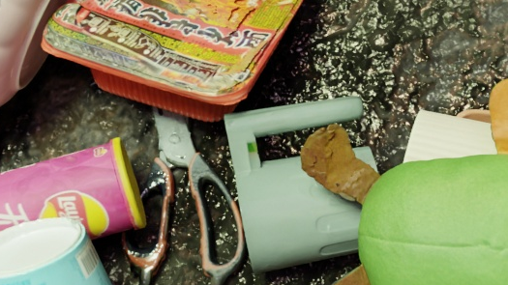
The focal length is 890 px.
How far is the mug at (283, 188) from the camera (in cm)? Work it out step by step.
Edges: (293, 104), (293, 266)
Real span ≈ 12.1 cm
Span in pixels = 266 - 104 = 162 px
Depth = focal length * real span / span in pixels = 890 * 12.1 / 162 = 66.5 cm
